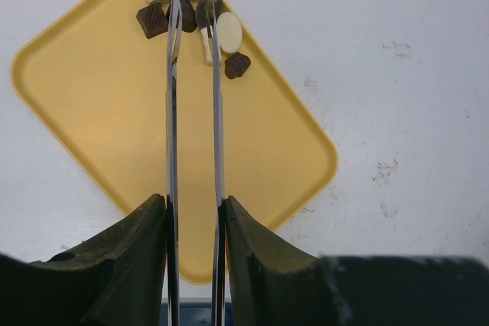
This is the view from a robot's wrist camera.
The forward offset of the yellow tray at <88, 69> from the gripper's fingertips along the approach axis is 18.5 cm.
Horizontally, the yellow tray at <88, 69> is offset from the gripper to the left.
